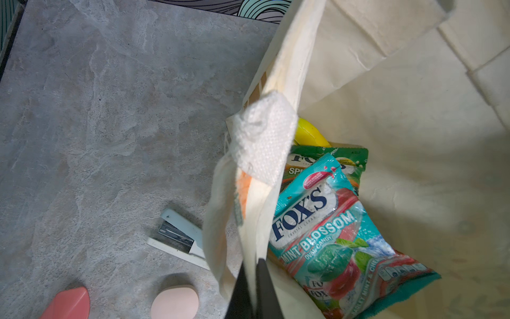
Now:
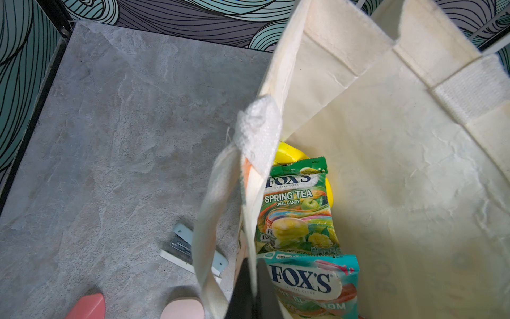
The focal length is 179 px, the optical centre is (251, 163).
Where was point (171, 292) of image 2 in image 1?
[163, 281]
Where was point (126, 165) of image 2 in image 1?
[104, 147]
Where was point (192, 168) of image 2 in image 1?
[179, 149]
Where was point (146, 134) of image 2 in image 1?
[125, 112]
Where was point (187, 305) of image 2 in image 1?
[180, 293]
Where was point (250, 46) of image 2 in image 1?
[240, 13]
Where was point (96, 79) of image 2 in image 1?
[62, 51]
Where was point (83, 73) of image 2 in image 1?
[46, 43]
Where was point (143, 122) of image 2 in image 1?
[121, 99]
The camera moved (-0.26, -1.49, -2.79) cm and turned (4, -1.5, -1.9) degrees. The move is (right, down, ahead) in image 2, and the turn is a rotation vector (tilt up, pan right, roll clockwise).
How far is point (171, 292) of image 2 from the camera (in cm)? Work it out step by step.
In image 1: (163, 281)
Lens distortion: small, but non-square pixels can throw off triangulation
Depth ≈ 27.9 cm
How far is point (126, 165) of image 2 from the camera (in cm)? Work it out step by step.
In image 1: (104, 147)
Lens distortion: small
With the camera's turn undone = (104, 147) rotated by (-4, 1.5, 1.9) degrees = (113, 155)
Shift in x = 113 − 126 = -13 px
Pixels from centre = 113 − 251 = -138 px
Depth = (focal length × move right − pixels from centre × move ahead) ÷ shift = (179 × (-0.26) − (-138) × (-2.79)) ÷ (-13) = (-46.54 − 385.02) ÷ (-13) = -431.56 ÷ (-13) = 33.2 cm
